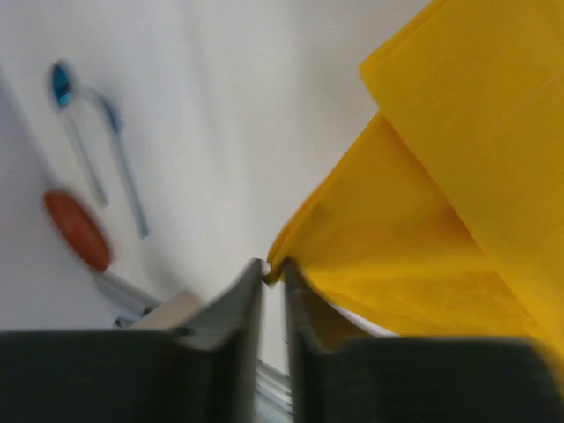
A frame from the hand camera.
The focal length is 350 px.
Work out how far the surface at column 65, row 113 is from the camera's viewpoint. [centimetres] Approximately 46.1 cm.
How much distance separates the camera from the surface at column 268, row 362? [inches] Somewhere near 18.8 in.
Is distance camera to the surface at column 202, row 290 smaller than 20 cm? nope
